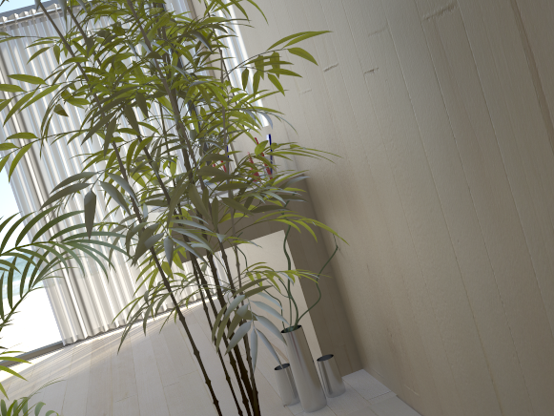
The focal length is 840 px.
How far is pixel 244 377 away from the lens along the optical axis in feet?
6.71

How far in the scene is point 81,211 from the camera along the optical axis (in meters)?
1.94

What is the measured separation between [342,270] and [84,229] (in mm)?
2791

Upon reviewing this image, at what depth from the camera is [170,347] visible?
4.57 meters

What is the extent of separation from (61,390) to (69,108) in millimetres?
1888

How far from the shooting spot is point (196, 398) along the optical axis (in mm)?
3504

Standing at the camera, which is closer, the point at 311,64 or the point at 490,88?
the point at 490,88

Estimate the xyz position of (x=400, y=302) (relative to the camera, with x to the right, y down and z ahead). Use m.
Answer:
(0.36, 0.27, 2.44)

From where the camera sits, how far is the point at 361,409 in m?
2.79

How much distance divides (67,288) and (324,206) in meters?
2.89

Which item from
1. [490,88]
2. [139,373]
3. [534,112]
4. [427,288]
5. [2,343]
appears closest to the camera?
[534,112]

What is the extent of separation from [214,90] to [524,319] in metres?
0.79

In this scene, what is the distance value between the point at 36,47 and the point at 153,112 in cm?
82

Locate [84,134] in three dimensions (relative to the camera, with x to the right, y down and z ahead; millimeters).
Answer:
(-1221, -471, 5399)

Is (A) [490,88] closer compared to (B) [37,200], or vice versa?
(A) [490,88]

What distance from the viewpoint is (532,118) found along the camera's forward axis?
1362 mm

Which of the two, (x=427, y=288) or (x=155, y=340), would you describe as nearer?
(x=427, y=288)

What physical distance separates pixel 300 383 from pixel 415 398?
455mm

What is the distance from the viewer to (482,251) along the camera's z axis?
5.69ft

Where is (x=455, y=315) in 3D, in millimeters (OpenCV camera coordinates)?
(428, 257, 2021)

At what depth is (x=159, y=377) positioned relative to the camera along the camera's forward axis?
4026mm

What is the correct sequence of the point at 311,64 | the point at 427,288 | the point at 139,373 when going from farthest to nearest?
the point at 139,373
the point at 311,64
the point at 427,288

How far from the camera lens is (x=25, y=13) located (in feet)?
17.3
